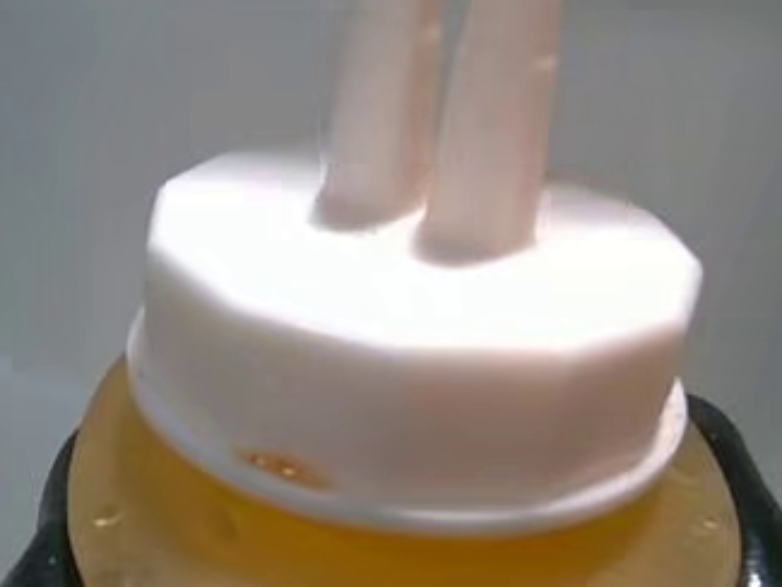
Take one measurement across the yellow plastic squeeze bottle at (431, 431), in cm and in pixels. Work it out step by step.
Real size ~ 4.2 cm
Edges: (70, 483), (682, 396)
Size in pixels = sqrt((682 - 70)**2 + (483 - 396)**2) = 618 px
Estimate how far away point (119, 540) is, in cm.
6.2
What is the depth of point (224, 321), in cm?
5.6
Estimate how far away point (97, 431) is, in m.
0.067
